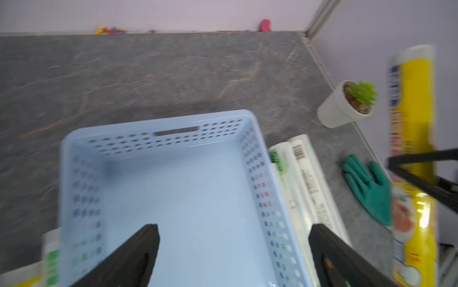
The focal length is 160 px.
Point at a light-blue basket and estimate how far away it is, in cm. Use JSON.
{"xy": [183, 172], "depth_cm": 28.9}
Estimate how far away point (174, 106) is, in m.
0.33
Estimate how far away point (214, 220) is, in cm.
27.6
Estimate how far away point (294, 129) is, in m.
0.40
